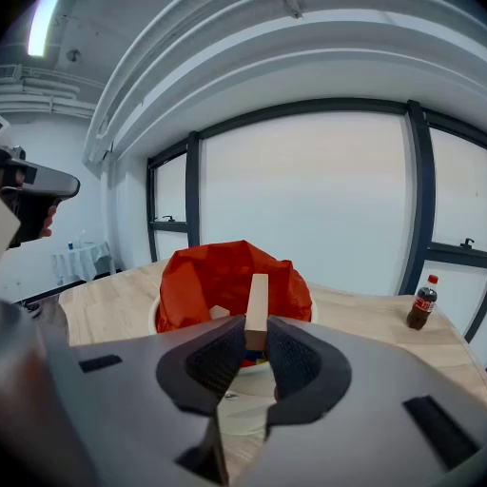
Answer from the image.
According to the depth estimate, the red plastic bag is 15.0 centimetres from the camera.
